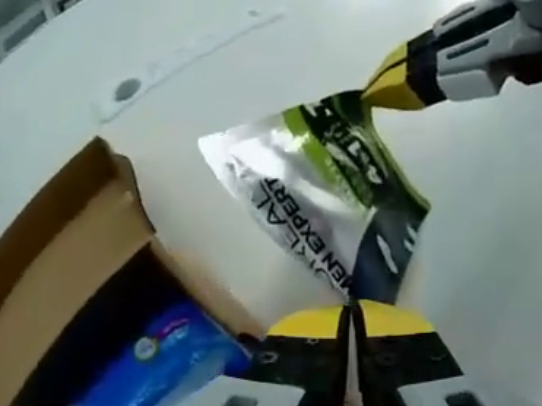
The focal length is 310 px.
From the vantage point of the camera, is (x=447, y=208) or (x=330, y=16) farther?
(x=330, y=16)

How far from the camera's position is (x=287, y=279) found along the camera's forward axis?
0.212 metres

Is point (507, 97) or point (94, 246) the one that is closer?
point (94, 246)

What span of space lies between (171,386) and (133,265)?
6.4 centimetres

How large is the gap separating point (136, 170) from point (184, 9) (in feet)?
1.065

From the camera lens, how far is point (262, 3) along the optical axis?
41.0 centimetres

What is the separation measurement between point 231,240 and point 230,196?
0.038 meters

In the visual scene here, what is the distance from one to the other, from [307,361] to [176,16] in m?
0.513

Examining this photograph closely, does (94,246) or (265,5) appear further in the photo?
(265,5)

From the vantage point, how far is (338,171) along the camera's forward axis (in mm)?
165

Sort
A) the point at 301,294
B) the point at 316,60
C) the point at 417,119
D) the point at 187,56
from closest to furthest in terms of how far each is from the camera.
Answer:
the point at 301,294, the point at 417,119, the point at 316,60, the point at 187,56

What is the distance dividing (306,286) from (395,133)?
159 millimetres

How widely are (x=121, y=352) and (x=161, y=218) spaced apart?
0.124 metres

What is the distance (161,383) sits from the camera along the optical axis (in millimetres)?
134

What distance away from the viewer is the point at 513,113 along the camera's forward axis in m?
0.255

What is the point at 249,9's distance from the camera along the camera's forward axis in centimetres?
40.3

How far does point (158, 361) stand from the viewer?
0.142m

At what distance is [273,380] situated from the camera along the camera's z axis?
0.072m

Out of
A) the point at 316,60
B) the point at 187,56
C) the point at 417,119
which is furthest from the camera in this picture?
the point at 187,56

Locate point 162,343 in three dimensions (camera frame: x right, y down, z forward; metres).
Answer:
(-0.062, 0.076, 0.148)

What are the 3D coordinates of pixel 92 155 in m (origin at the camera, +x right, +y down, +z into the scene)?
(-0.163, -0.036, 0.242)

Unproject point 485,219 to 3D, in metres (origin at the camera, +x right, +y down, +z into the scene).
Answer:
(0.172, 0.018, 0.208)

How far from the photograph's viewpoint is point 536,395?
5.20 inches
